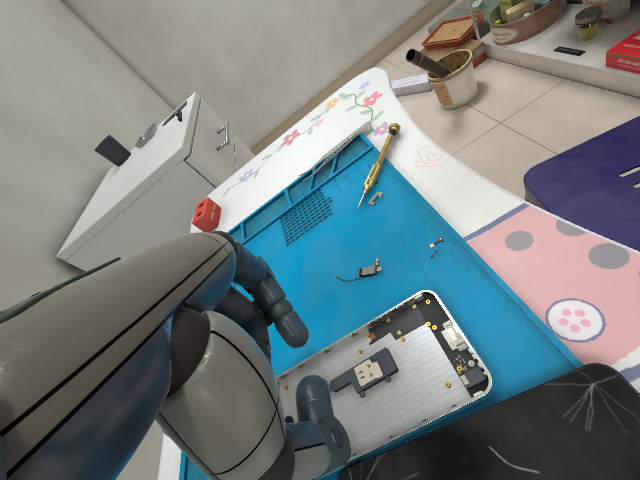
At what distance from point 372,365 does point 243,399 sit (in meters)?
0.159

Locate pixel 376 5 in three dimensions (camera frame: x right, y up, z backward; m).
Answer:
(0.344, 1.429, -1.892)

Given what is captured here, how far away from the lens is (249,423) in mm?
79

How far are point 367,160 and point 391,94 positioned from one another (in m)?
0.133

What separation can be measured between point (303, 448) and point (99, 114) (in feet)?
5.149

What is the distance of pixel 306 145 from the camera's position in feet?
1.620

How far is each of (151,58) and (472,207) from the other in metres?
2.143

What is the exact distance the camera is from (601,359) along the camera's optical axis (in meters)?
0.160

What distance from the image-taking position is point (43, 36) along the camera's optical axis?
4.102 ft

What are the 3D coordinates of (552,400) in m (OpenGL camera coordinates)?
(0.114, -0.079, -0.152)

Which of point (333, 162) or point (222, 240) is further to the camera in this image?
point (333, 162)

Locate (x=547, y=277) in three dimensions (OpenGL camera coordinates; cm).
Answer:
(14.3, -2.4, -19.5)

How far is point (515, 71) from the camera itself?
1.286m

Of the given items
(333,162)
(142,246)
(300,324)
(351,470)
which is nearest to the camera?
(300,324)

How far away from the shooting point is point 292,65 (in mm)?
1984

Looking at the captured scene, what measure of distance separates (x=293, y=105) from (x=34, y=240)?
1753mm

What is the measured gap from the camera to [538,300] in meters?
0.191

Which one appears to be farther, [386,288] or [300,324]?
[386,288]

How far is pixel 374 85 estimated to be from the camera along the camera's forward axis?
480 millimetres

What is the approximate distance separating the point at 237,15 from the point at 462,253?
6.815 feet

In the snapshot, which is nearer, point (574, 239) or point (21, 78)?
point (574, 239)

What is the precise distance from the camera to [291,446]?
95 mm

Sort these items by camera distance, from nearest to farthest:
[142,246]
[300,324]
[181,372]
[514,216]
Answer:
[181,372]
[300,324]
[514,216]
[142,246]
